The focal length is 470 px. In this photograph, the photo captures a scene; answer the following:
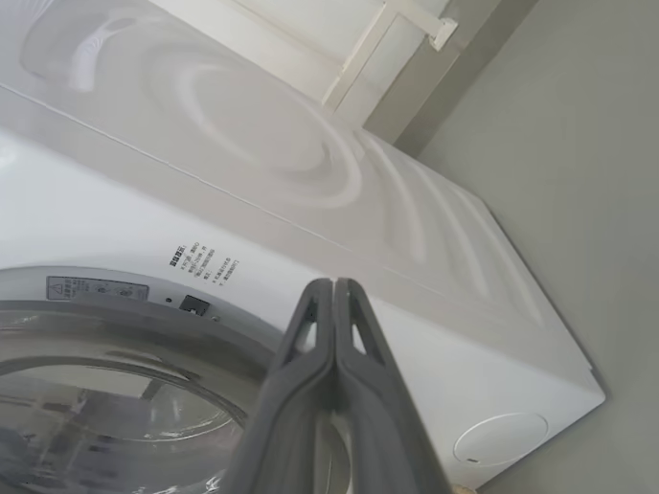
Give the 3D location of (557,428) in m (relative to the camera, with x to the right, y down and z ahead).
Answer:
(0.224, 0.179, 0.482)

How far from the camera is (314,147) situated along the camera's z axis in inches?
19.58

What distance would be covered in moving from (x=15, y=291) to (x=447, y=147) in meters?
0.823

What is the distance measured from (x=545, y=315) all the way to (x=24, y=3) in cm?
58.9

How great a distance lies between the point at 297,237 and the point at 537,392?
267mm

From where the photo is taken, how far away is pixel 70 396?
19.35 inches

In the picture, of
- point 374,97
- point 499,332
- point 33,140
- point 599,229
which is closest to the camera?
point 33,140

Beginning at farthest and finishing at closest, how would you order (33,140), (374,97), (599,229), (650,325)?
1. (374,97)
2. (599,229)
3. (650,325)
4. (33,140)

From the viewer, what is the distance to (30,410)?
1.572 ft

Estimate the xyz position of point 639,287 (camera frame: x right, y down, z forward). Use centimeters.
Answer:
(34.9, 4.6, 54.5)

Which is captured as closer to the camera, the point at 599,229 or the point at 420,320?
the point at 420,320

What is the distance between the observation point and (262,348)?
0.357m

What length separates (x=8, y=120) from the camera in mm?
272

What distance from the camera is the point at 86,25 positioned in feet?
1.365

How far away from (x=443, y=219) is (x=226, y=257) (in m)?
0.313

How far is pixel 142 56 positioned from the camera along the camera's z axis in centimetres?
42.9

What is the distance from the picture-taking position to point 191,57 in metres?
0.491

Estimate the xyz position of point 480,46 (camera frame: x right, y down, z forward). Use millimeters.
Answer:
(318, -425, 990)

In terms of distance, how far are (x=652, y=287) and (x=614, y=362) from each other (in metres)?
0.093

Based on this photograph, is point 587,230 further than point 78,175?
Yes

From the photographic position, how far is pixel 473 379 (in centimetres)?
42.2

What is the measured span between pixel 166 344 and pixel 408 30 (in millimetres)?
969

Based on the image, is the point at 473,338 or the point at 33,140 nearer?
the point at 33,140
